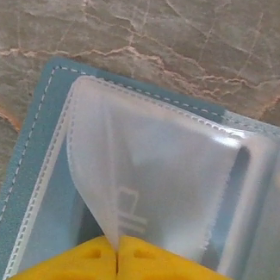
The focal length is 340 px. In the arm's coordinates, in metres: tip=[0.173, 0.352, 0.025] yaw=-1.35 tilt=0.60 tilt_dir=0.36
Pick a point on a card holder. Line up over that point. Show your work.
Card holder: at (185, 183)
Going straight down, the gripper lands at: (124, 246)
Error right in the picture ≈ 0.019 m
Error up in the picture ≈ 0.019 m
Picture right, in the arm's axes = (cos(yaw), sin(yaw)) = (cos(-1.35), sin(-1.35)) = (0.219, -0.976)
Picture up, in the arm's axes = (-sin(yaw), cos(yaw)) = (0.976, 0.219)
Move = error right × picture right + error up × picture up = 0.019 × (0.219, -0.976) + 0.019 × (0.976, 0.219) = (0.023, -0.014) m
New position = tip + move = (0.173, 0.352) + (0.023, -0.014) = (0.196, 0.338) m
Distance to move = √(0.023² + (-0.014)²) = 0.027 m
Already lined up (within 0.02 m)? 0.027 ≥ 0.02, so no
